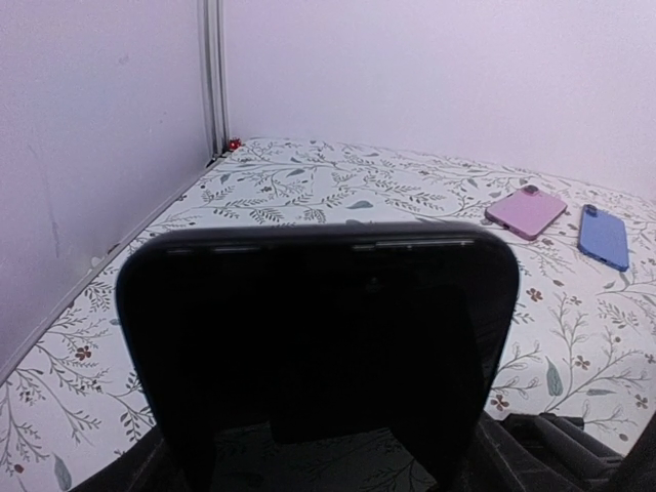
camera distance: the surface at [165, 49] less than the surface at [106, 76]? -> no
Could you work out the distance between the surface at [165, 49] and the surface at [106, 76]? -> 12.3cm
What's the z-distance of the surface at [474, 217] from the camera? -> 37.7cm
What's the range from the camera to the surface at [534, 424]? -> 14.5cm
